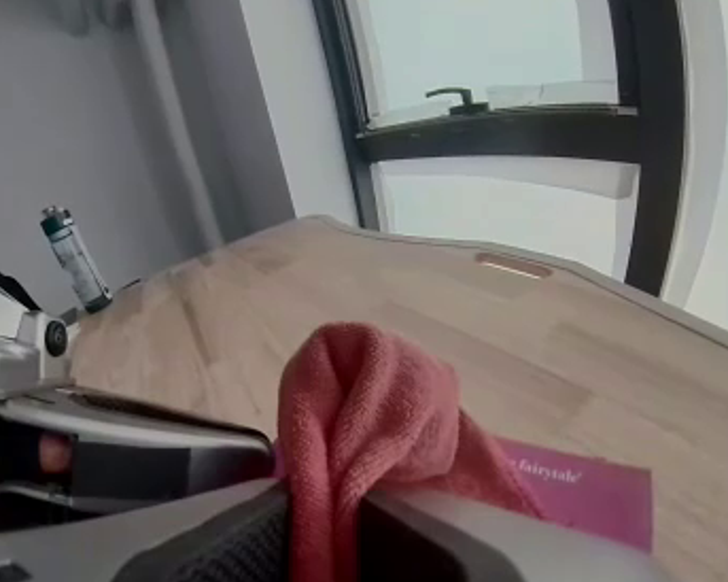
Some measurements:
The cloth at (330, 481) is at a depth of 0.086 m.
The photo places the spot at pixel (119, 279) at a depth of 1.608 m.
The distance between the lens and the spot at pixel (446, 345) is 0.297 m.
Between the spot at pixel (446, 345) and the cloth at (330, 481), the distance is 0.229 m.
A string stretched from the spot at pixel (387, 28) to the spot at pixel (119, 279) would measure 1.857 m.
